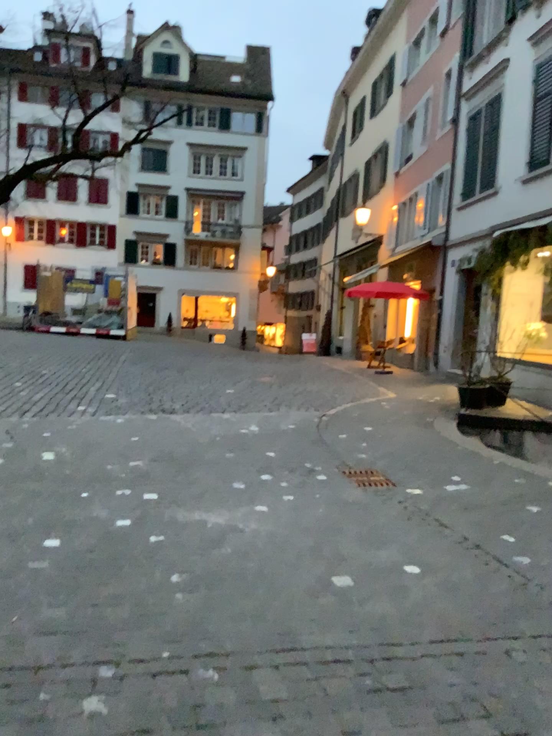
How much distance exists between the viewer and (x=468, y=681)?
2.35 m

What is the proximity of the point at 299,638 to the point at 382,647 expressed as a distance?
1.16 ft

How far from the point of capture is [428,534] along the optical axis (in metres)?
4.03

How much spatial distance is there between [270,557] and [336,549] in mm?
459

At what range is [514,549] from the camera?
12.6 ft

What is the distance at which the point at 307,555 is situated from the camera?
11.6 feet

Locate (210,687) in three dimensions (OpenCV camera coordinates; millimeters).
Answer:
(-233, 1174, 2166)

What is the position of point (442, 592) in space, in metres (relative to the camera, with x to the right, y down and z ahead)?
(0.87, 1.21, 3.15)

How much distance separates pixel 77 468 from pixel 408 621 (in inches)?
118

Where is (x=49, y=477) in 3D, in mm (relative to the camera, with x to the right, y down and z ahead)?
(-1699, 882, 4539)

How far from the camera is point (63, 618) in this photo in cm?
256

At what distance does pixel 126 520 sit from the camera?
3.83 meters

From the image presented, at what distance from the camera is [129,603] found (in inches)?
107

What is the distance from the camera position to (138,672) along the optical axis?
2.21 m

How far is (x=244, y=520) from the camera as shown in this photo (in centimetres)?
405

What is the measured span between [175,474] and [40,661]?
2731 millimetres
